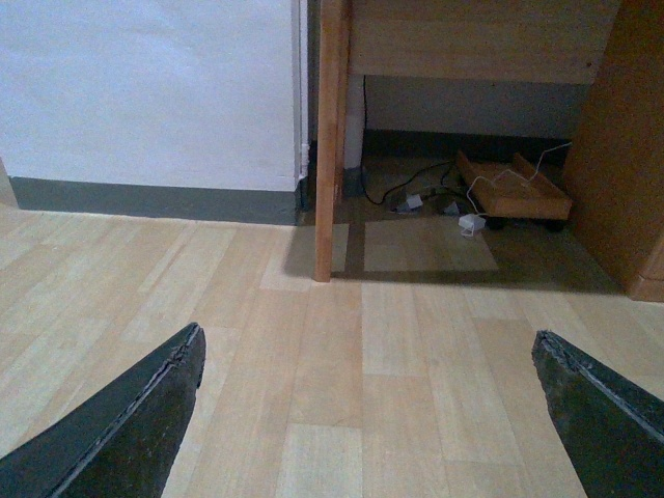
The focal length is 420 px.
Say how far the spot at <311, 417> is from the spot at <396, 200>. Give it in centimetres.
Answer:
90.4
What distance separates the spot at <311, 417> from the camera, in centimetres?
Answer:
67.1
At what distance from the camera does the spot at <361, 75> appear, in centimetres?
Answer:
96.0
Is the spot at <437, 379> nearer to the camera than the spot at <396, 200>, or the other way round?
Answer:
spot at <437, 379>
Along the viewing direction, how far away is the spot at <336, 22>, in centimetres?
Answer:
73.5
